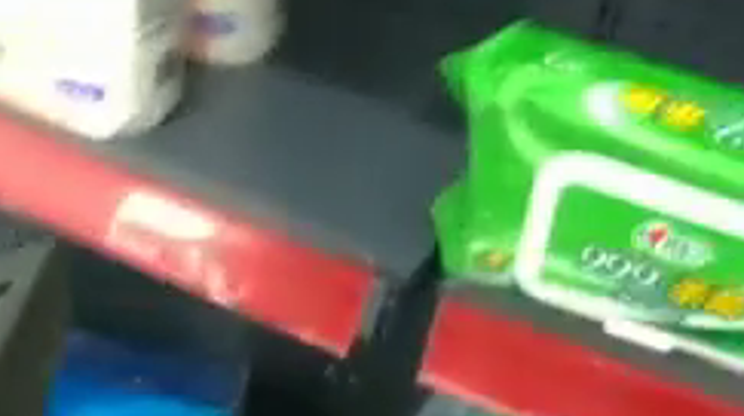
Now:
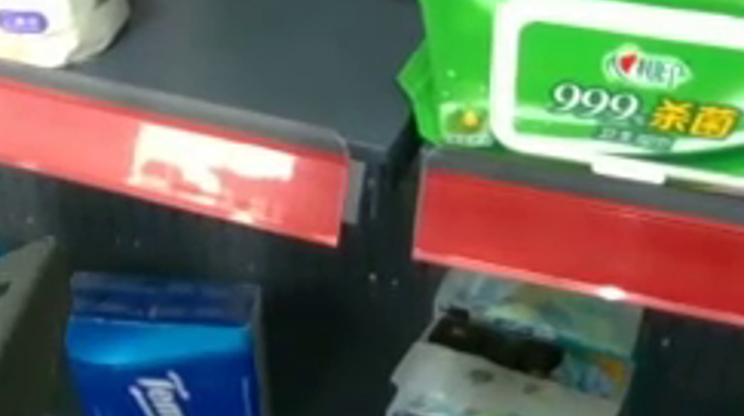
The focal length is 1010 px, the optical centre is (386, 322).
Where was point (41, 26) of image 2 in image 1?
[97, 98]
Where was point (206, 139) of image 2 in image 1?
[233, 229]
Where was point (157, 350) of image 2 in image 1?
out of view
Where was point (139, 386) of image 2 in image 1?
out of view
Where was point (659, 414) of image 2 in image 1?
out of view
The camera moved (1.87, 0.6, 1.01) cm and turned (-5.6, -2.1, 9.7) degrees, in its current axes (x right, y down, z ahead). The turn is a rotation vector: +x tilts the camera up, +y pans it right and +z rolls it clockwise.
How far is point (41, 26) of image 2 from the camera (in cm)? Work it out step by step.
In image 1: (97, 98)
Lens distortion: small
With the camera's turn undone = (97, 98) rotated by (5.6, 2.1, -9.7) degrees = (88, 45)
Shift in x = 88 − 41 = 47 px
Pixels from centre = 88 − 386 = -298 px
Depth = (focal length × move right − pixels from centre × move ahead) ÷ shift = (1010 × 1.87 − (-298) × 1.01) ÷ 47 = (1888.7 − (-300.98)) ÷ 47 = 2189.68 ÷ 47 = 46.6 cm
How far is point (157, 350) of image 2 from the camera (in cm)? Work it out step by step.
In image 1: out of view, so can't triangulate
Depth by eye ≈ 73.0 cm
